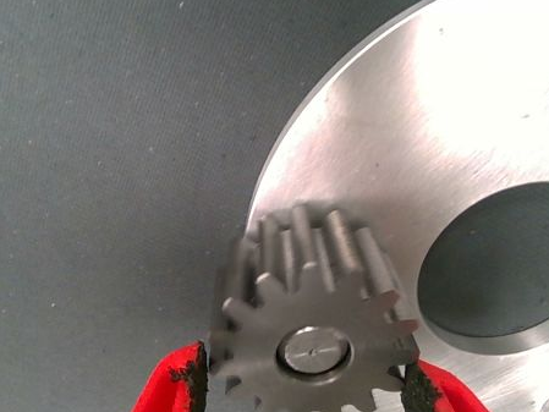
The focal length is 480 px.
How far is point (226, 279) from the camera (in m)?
0.096
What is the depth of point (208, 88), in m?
0.101
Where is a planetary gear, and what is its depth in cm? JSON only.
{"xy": [314, 322], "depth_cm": 8.8}
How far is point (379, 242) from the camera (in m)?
0.111
